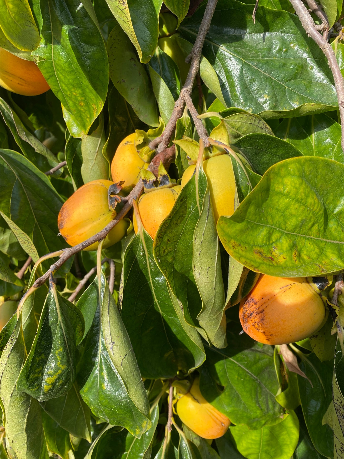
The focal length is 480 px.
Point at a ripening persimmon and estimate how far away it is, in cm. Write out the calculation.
Pixel: (281, 310)
Endpoints: (239, 314), (324, 306)
Apparent size = √((324 − 239)² + (314 − 306)²) = 85 px
True size ≈ 6.4 cm
Depth = focal length × true size / apparent size = 480 × 6.4 / 85 = 36.1 cm
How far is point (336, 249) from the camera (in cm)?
31.7
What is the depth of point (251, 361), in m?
0.531
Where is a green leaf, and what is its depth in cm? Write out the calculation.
Pixel: (209, 273)
Endpoints: (201, 167), (216, 346)
Apparent size = √((216 − 201)² + (346 − 167)²) = 180 px
True size ≈ 12.5 cm
Depth = focal length × true size / apparent size = 480 × 12.5 / 180 = 33.3 cm
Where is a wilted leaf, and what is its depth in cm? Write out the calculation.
Pixel: (111, 368)
Endpoints: (96, 277), (136, 436)
Apparent size = √((136 − 96)² + (436 − 277)²) = 164 px
True size ≈ 13.2 cm
Depth = focal length × true size / apparent size = 480 × 13.2 / 164 = 38.6 cm
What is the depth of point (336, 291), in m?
0.349
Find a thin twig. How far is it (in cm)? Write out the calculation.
Pixel: (196, 119)
Endpoints: (185, 93), (208, 146)
Apparent size = √((208 − 185)² + (146 − 93)²) = 58 px
True size ≈ 4.5 cm
Depth = focal length × true size / apparent size = 480 × 4.5 / 58 = 37.2 cm
